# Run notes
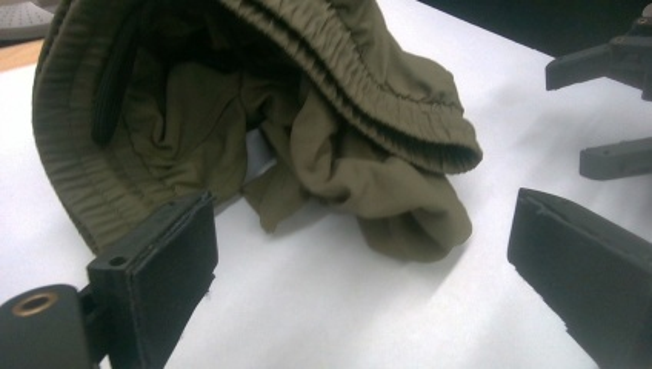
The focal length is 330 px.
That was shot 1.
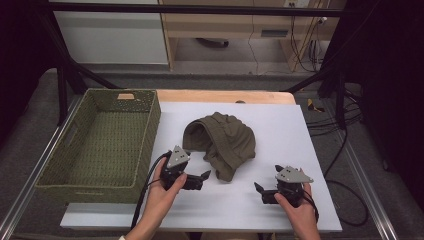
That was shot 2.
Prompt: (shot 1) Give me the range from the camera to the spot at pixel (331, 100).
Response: That's 16.0 cm.

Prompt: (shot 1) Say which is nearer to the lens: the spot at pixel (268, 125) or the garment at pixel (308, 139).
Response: The garment at pixel (308, 139) is the nearer one.

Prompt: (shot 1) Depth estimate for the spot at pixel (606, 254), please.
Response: About 6.6 cm from the camera.

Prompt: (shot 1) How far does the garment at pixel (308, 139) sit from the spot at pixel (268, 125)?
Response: 5.5 cm

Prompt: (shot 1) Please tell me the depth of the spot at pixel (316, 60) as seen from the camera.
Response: Estimated at 15.1 cm.

